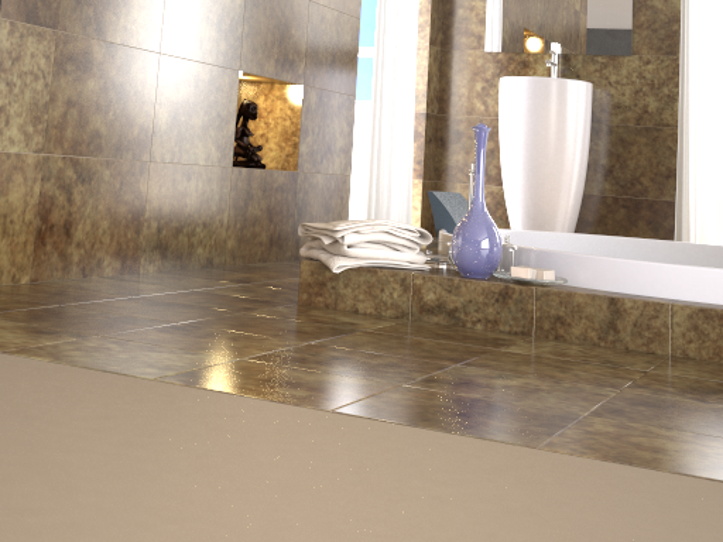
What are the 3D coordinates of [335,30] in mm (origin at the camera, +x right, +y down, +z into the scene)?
(-103, -1029, 5350)

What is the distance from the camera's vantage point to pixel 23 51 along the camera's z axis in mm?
3323

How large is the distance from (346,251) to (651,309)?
81 centimetres

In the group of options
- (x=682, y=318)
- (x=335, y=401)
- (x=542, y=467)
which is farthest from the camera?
(x=682, y=318)

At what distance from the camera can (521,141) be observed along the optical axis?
6160mm

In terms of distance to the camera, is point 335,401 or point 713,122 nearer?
point 335,401

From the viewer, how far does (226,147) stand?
14.8 ft

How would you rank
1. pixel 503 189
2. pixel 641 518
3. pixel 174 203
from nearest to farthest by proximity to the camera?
1. pixel 641 518
2. pixel 174 203
3. pixel 503 189

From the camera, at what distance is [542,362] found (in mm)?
2905

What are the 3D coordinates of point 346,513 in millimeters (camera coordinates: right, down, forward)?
(-21, 264, 1530)

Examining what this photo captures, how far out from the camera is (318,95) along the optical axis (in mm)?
5244

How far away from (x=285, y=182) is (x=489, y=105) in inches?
77.7

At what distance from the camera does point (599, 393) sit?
8.37 ft

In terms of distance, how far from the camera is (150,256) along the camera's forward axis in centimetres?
411

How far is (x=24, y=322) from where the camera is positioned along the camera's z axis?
275 centimetres

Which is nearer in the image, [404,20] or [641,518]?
[641,518]

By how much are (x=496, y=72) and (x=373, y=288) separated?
337cm

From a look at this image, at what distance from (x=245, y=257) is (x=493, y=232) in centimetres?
154

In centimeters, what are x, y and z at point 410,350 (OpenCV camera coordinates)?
(10, 17, 288)

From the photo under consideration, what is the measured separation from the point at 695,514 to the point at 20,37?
2283 millimetres

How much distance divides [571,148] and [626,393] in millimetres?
3688

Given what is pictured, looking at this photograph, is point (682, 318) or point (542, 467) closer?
point (542, 467)

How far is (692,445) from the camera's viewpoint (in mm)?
2127
